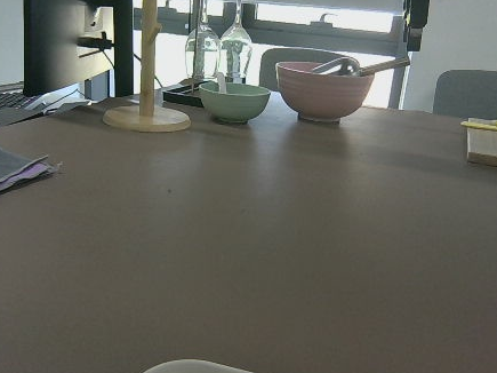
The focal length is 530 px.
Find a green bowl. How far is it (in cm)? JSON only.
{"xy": [243, 102], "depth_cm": 94.1}
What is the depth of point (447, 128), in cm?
108.3
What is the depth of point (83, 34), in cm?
108.1
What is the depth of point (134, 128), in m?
0.86
